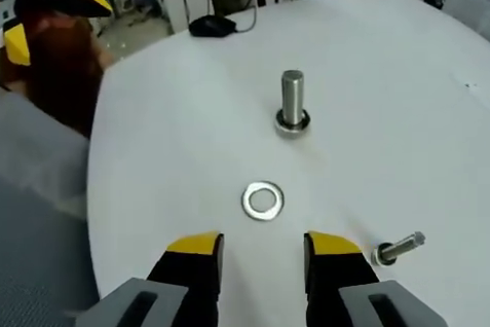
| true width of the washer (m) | 0.04 |
